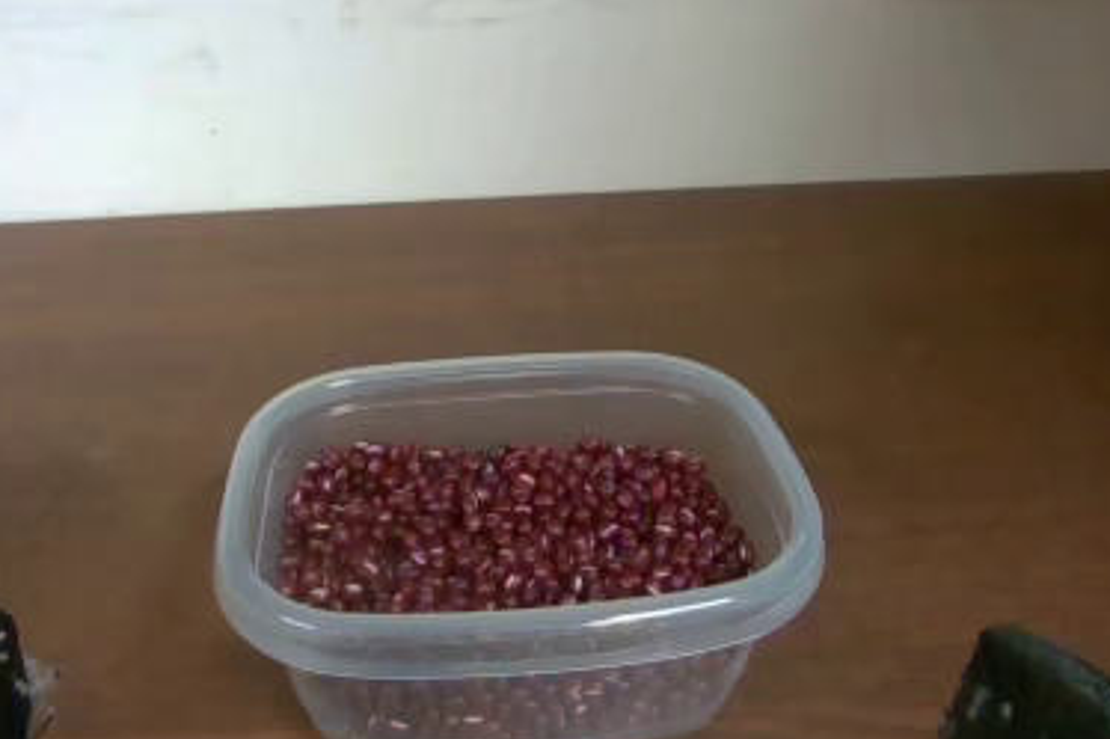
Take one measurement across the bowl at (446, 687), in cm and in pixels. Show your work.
Physical span ≈ 15.6 cm
Opposite edges: (214, 575), (824, 539)
Span in the image = √((824 - 214)² + (575 - 539)²) = 611 px
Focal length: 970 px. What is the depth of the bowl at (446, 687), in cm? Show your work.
Depth = focal length · physical span / span in the image = 970 · 15.6 / 611 = 24.8 cm
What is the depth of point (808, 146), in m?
0.65
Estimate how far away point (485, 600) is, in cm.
26.8
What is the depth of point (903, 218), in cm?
61.0
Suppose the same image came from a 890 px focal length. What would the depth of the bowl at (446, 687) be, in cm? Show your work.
Depth = focal length · physical span / span in the image = 890 · 15.6 / 611 = 22.7 cm
